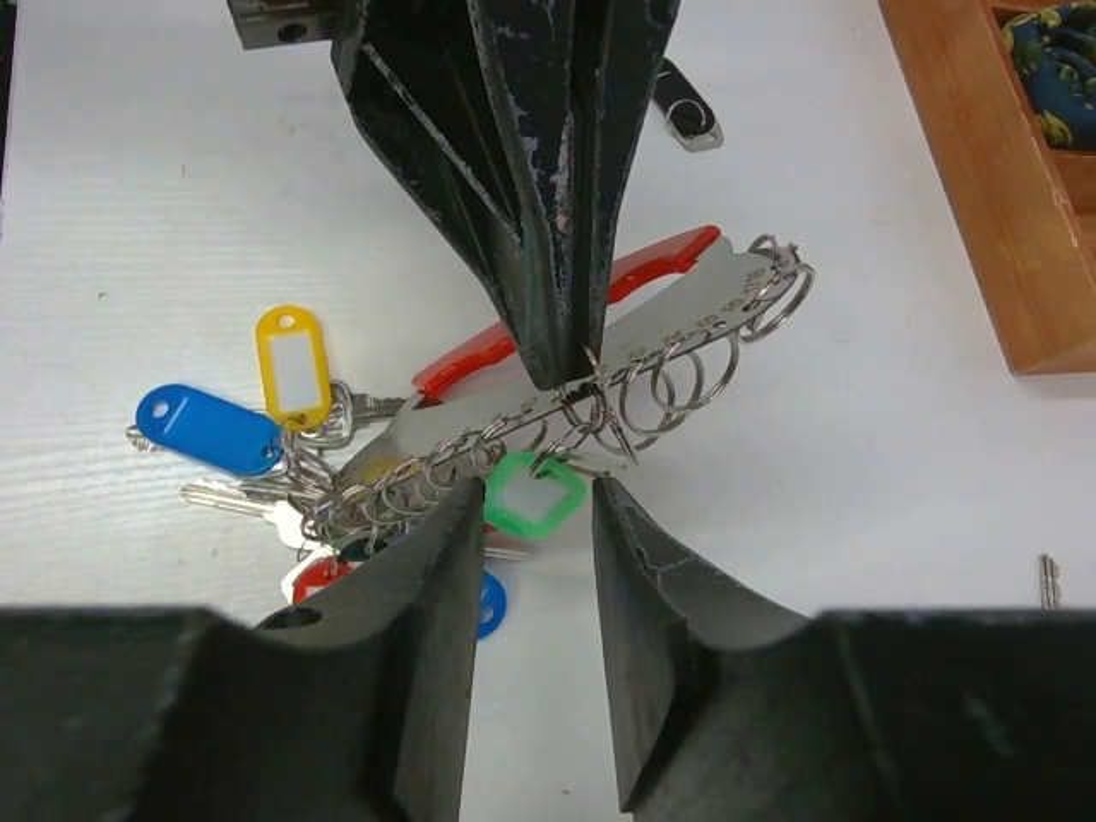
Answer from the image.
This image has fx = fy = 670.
The yellow tag at (286, 333) stays where it is. Does the green tag at (526, 506) need to be moved left or right to reach it?
A: left B: right
=> A
In image coordinates, must the green tag at (526, 506) move up or down to reach the red strap at (644, 269)?
A: down B: up
=> B
With respect to the red strap at (644, 269), is the yellow tag at (286, 333) on the right or the left as seen in the photo?
A: right B: left
=> B
So to get the yellow tag at (286, 333) to the green tag at (526, 506), are we moving it closer to the camera or farther from the camera?
A: farther B: closer
=> B
The yellow tag at (286, 333) wider than 0.06 metres?
A: No B: Yes
=> A
Toward the green tag at (526, 506), does the yellow tag at (286, 333) need to move up or down in the image?
A: down B: up
=> A
